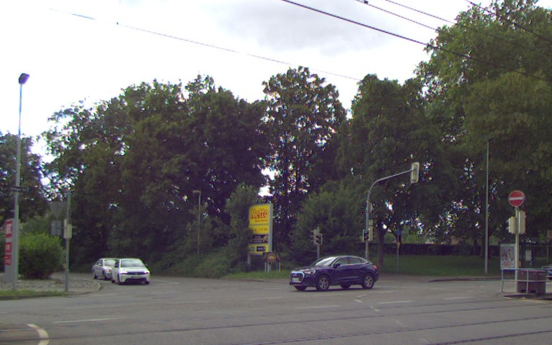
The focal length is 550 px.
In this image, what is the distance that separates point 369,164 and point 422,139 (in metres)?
4.23

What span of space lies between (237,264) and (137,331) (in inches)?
1161

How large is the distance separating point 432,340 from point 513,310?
5.05m

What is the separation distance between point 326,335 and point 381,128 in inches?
1377

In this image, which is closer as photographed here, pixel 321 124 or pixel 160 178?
pixel 160 178

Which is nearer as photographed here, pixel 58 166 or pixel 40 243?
pixel 40 243

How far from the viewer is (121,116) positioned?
61428 millimetres

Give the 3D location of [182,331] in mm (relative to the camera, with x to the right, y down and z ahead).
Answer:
(-1435, 2345, 8345)

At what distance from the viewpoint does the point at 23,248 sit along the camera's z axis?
31272mm

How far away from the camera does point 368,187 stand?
40.8 m

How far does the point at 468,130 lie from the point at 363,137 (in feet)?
28.9

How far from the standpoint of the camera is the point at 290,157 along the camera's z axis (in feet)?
164

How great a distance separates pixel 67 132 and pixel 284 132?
28.0 metres

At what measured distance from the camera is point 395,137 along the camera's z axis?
136ft

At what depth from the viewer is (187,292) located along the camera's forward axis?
1819 centimetres

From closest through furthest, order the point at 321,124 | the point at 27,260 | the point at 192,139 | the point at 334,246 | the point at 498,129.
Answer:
the point at 27,260, the point at 334,246, the point at 498,129, the point at 192,139, the point at 321,124

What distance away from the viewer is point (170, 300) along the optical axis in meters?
14.2

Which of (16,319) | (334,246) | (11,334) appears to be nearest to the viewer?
(11,334)

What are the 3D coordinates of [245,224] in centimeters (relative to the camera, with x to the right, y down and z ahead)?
(-206, 342, 3817)

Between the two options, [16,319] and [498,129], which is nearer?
[16,319]

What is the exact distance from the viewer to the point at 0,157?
219 ft

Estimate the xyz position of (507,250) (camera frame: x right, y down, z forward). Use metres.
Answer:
(17.90, 5.78, 42.16)

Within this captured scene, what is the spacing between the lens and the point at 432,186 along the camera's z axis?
4089 cm
